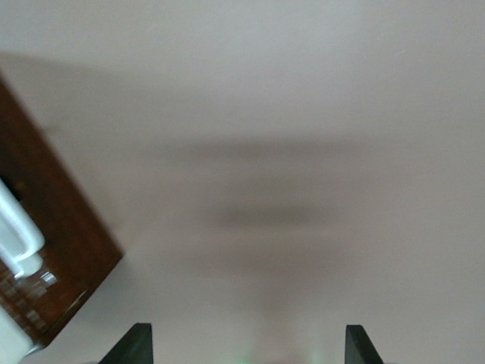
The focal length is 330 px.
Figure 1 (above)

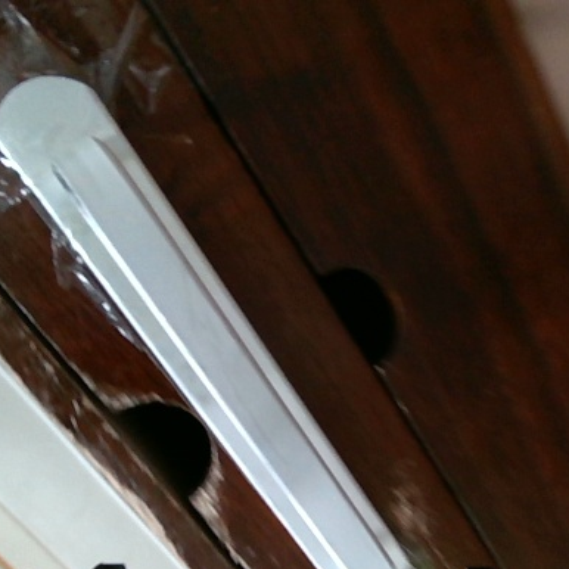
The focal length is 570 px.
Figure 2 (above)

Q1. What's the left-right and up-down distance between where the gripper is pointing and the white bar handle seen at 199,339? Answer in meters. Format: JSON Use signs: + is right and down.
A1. {"right_m": -0.030, "down_m": -0.056}

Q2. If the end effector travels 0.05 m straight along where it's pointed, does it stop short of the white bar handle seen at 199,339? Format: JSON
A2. {"estimate": false}

